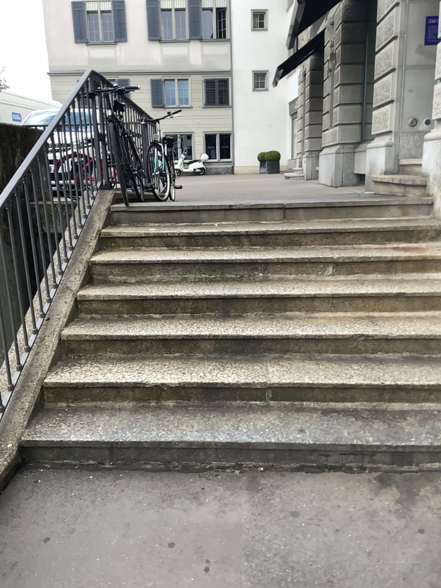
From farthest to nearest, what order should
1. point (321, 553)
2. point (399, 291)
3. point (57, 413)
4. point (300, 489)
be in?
1. point (399, 291)
2. point (57, 413)
3. point (300, 489)
4. point (321, 553)

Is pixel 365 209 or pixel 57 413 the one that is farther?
pixel 365 209

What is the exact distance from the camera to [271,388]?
2.82m

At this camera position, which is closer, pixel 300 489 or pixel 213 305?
pixel 300 489

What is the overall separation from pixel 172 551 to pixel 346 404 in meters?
1.22

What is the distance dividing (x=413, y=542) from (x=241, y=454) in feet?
2.91

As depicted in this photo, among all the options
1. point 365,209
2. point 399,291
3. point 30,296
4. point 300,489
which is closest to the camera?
point 300,489

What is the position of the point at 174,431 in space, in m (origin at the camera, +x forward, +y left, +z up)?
(2.58, 0.24, -0.76)

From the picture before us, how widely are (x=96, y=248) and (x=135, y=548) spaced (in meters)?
2.51

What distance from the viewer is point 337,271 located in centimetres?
355

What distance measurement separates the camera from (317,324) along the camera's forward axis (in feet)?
10.3

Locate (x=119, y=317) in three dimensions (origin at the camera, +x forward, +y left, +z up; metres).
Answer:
(3.28, 0.67, -0.20)

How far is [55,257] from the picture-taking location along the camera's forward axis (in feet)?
11.4

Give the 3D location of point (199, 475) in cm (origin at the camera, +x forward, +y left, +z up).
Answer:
(250, 10, -97)

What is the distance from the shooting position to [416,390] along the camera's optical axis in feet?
9.10

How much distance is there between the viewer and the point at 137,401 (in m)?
2.81

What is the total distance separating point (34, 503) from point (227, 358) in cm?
129

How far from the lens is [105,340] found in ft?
10.3

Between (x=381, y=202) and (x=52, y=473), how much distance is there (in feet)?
10.4

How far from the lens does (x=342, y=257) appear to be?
145 inches

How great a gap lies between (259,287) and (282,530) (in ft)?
5.52

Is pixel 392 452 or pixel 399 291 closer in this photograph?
pixel 392 452

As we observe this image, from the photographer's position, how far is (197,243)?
12.9ft
